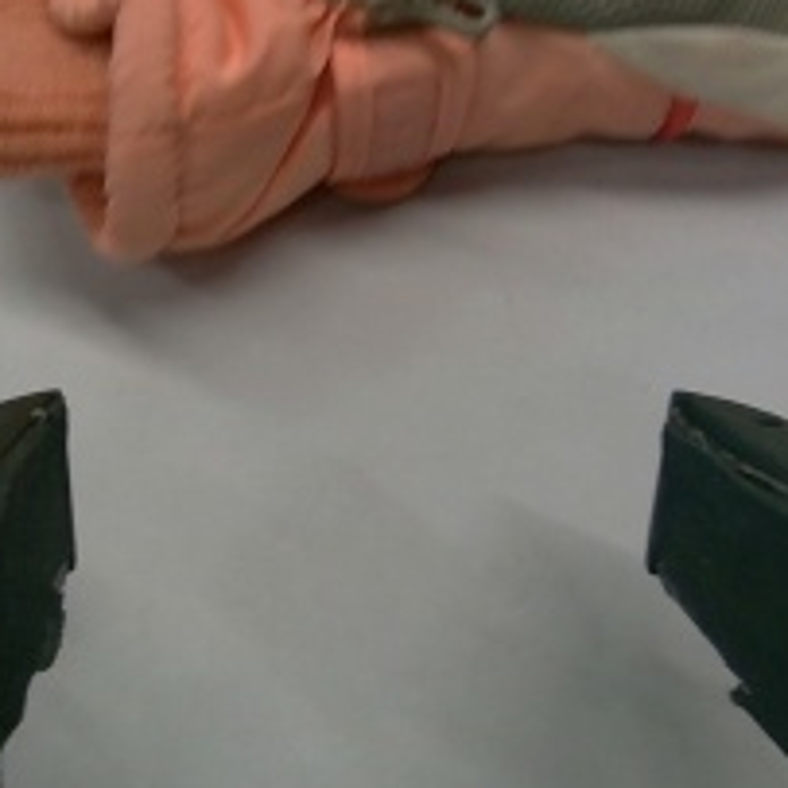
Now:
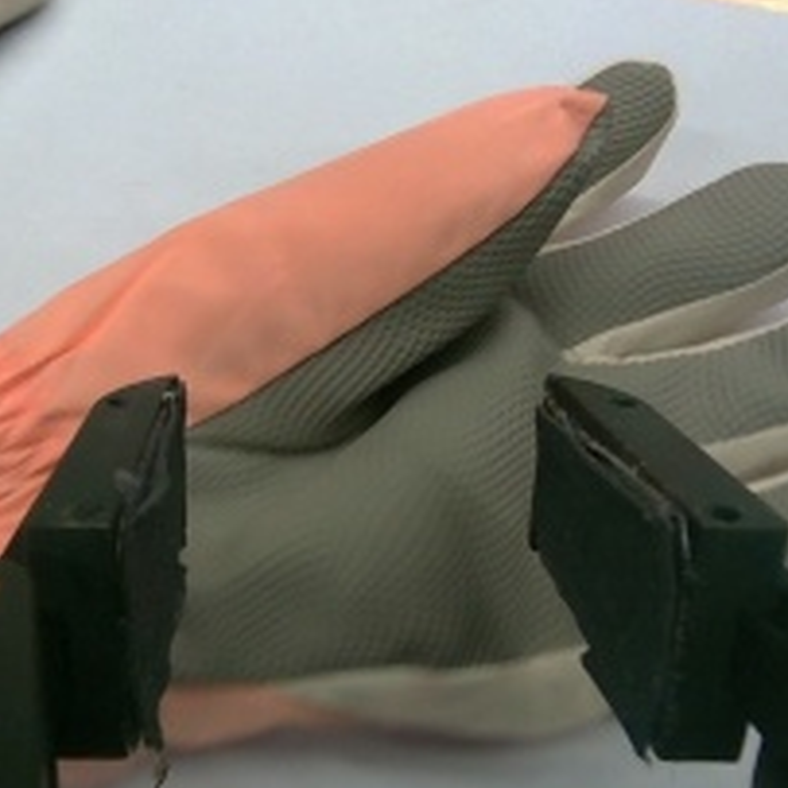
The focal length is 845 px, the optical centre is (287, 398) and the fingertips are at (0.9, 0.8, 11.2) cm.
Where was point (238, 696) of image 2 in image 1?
[552, 40]
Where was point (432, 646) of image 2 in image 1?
[758, 0]
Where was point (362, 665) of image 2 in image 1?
[696, 21]
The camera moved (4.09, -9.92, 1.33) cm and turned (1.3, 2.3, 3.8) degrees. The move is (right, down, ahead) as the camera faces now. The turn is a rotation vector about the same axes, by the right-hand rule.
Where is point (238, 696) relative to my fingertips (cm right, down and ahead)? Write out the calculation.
In image 1: (552, 40)
Lens distortion: small
Without the rotation = (552, 40) rotated by (-1.3, -2.3, -3.8) degrees = (490, 51)
Parallax in y = 51 − 696 = -645 px
Pixels from centre = 51 − 398 = -347 px
Depth = (focal length × move down − pixels from centre × move ahead) ÷ parallax = (845 × (-9.92) − (-347) × 1.33) ÷ (-645) = (-8382.4 − (-461.51)) ÷ (-645) = -7920.89 ÷ (-645) = 12.3 cm
Right of the camera = (x − centre x) × depth ÷ focal length = (238 − 287) × 12.3 ÷ 845 = -0.7 cm
Down from the camera = (y − centre y) × depth ÷ focal length = (696 − 398) × 12.3 ÷ 845 = 4.3 cm
Offset = (right, down, depth) − fingertips = (-0.7, 4.3, 12.3) − (0.9, 0.8, 11.2) = (-1.6, 3.5, 1.1) cm
Is that point where the fingertips would close? no
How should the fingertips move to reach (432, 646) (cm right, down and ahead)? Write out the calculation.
In image 1: (758, 0)
Lens distortion: small
Without the rotation = (758, 0) rotated by (-1.3, -2.3, -3.8) degrees = (684, 3)
Parallax in y = 3 − 646 = -643 px
Pixels from centre = 3 − 398 = -395 px
Depth = (focal length × move down − pixels from centre × move ahead) ÷ parallax = (845 × (-9.92) − (-395) × 1.33) ÷ (-643) = (-8382.4 − (-525.35)) ÷ (-643) = -7857.05 ÷ (-643) = 12.2 cm
Right of the camera = (x − centre x) × depth ÷ focal length = (432 − 287) × 12.2 ÷ 845 = 2.1 cm
Down from the camera = (y − centre y) × depth ÷ focal length = (646 − 398) × 12.2 ÷ 845 = 3.6 cm
Offset = (right, down, depth) − fingertips = (2.1, 3.6, 12.2) − (0.9, 0.8, 11.2) = (1.2, 2.8, 1.0) cm
Is that point where the fingertips would close? no
